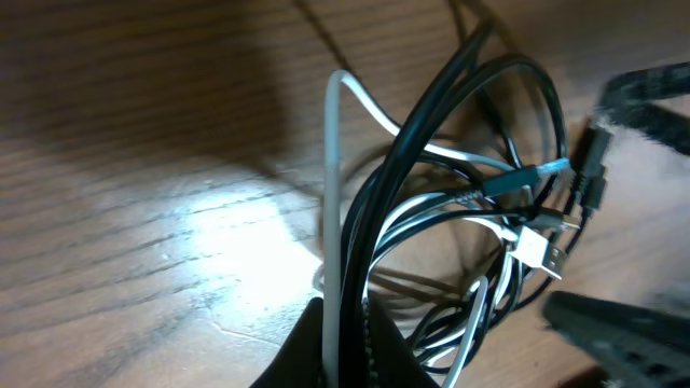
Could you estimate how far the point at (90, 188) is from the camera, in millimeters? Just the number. 107
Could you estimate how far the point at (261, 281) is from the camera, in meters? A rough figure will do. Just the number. 0.14
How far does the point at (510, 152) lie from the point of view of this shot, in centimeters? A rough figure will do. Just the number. 15
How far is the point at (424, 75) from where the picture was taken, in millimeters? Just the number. 129
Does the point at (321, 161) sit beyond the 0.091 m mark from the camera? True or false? True
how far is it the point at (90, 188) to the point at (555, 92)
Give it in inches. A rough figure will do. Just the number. 7
